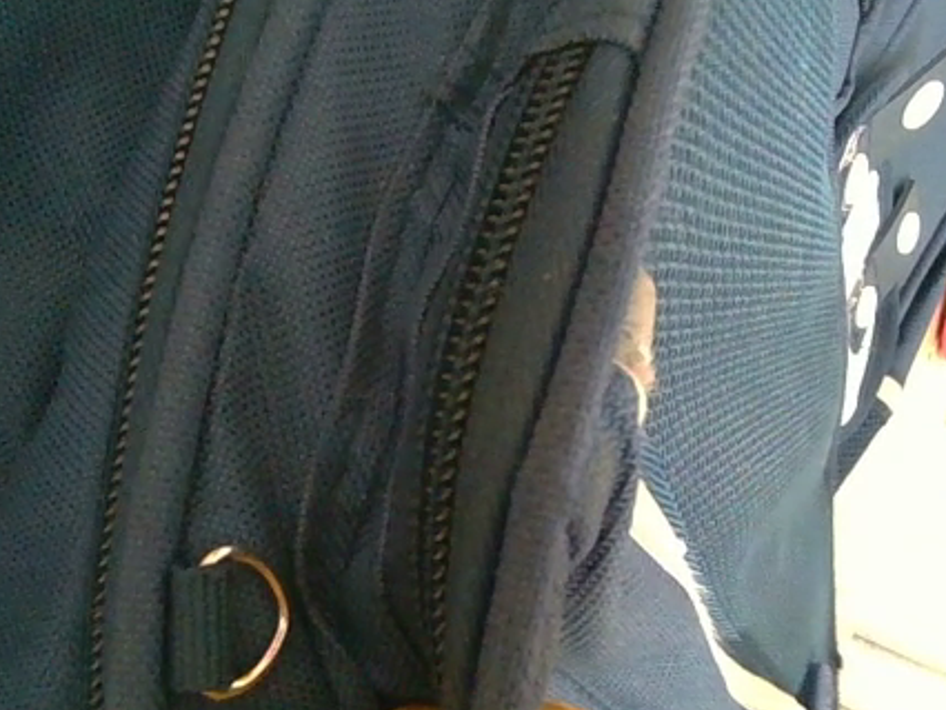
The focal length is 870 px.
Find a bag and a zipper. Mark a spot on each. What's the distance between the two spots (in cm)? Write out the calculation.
Bag: pixel (214, 238), depth ~ 8.0 cm
Zipper: pixel (558, 72), depth ~ 7.2 cm
Difference in the image plane ~ 3.3 cm
Depth difference = 8.0 - 7.2 = 0.8 cm
Total distance = sqrt(difference in the image plane**2 + depth difference**2) = sqrt(3.3**2 + 0.8**2) = 3.4 cm
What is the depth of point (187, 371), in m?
0.080
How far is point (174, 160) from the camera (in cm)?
8.3
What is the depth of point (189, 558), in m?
0.082
